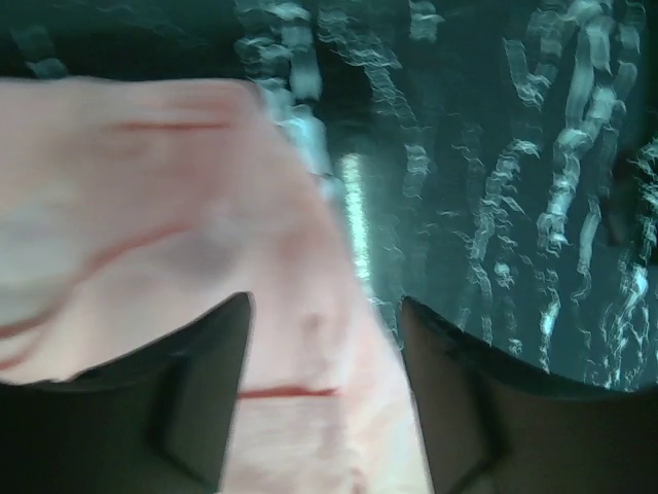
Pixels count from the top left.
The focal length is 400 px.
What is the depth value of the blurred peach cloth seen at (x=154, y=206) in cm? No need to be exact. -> ~15 cm
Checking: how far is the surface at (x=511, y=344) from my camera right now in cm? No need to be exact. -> ~30 cm
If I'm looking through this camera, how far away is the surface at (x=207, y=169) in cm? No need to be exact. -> ~16 cm
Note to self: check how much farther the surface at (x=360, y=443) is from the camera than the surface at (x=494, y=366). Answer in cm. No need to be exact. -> ~14 cm
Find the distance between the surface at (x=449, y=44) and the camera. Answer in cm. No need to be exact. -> ~20 cm
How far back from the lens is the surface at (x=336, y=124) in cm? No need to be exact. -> ~18 cm
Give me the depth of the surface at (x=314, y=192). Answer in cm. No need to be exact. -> ~19 cm
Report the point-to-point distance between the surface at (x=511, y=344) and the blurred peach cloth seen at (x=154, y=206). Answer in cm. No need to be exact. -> ~26 cm
